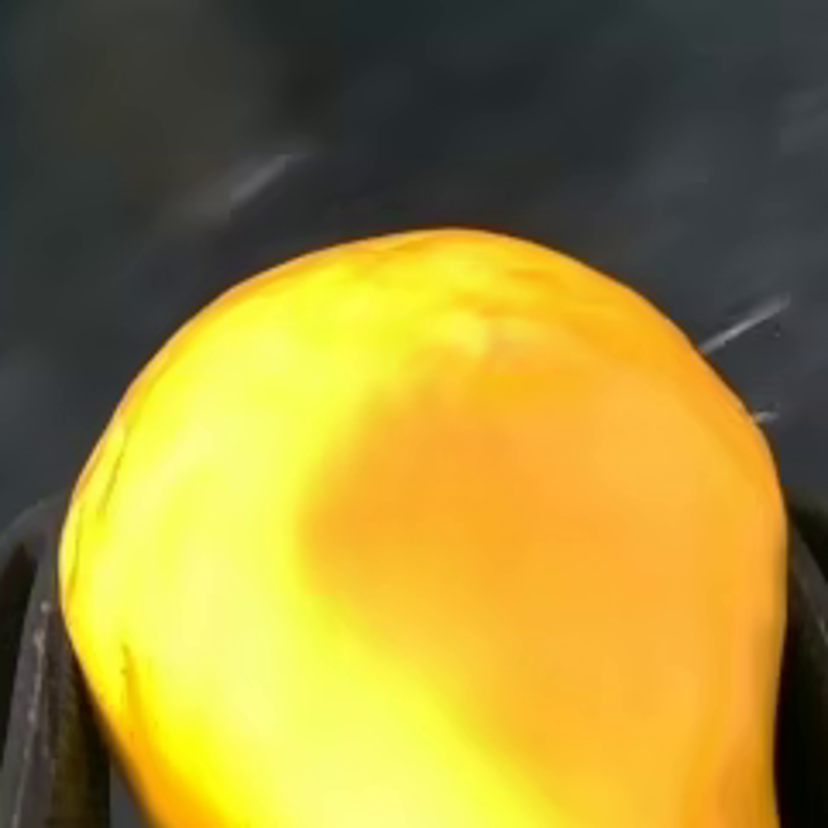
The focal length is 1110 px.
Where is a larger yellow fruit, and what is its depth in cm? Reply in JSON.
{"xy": [420, 572], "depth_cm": 8.1}
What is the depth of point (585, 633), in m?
0.081
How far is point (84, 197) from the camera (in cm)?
18.2
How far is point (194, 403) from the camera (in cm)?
9.3
